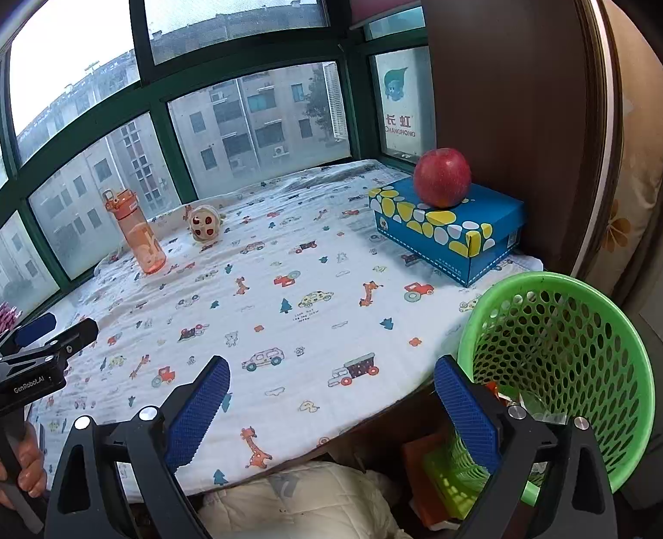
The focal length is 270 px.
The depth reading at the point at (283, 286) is 41.7 cm.
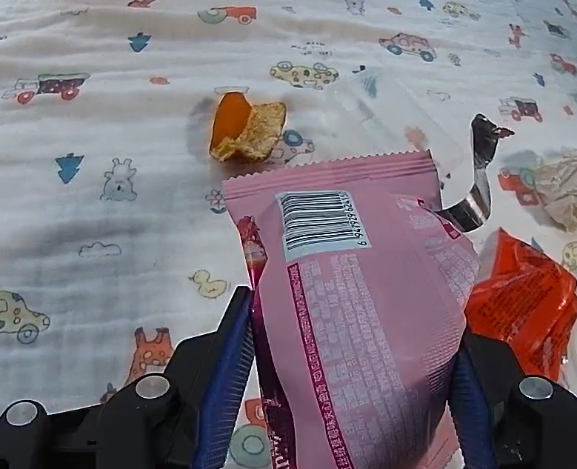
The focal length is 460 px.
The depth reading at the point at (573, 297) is 23.6 cm.
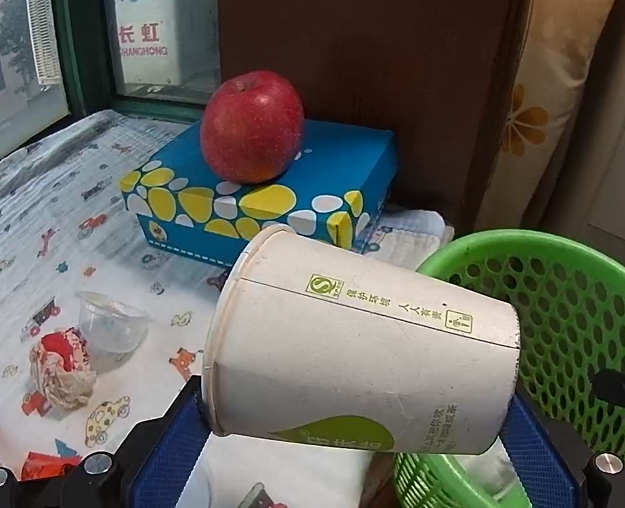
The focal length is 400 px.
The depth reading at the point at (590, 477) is 6.1 cm.
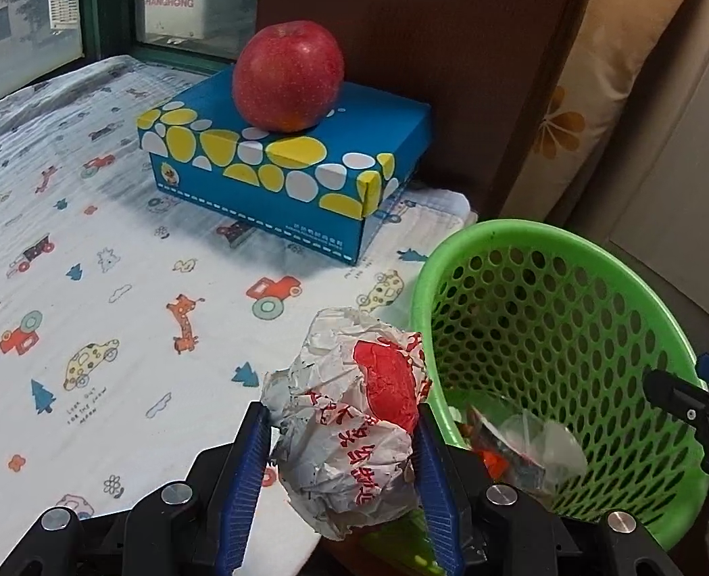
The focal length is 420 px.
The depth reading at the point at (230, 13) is 82.2 cm.
